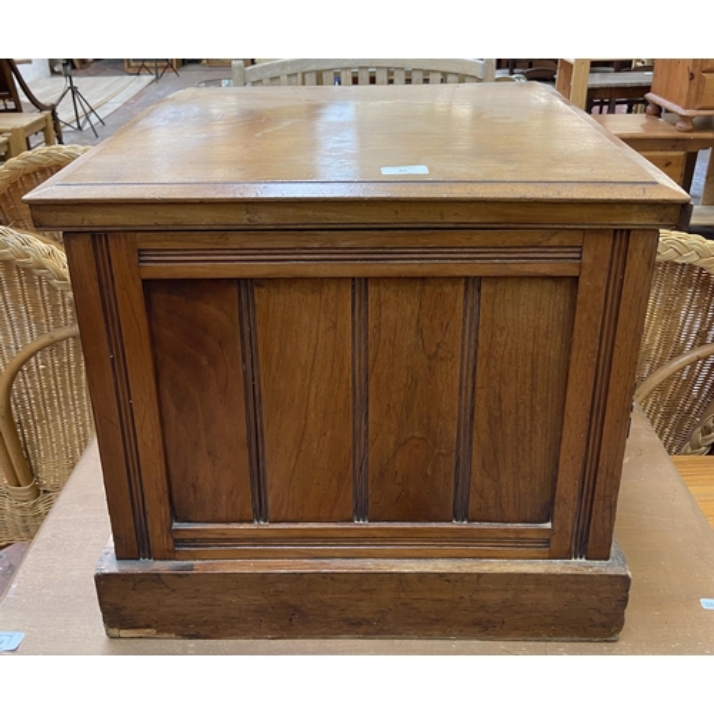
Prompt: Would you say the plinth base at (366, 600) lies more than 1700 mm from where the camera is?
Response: nope

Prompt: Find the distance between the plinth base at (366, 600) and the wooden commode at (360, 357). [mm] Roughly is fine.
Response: 228

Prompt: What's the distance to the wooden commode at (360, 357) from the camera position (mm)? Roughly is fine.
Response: 981

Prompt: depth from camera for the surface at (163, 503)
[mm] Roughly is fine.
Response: 1022

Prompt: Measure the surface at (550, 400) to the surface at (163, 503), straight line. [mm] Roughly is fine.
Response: 345

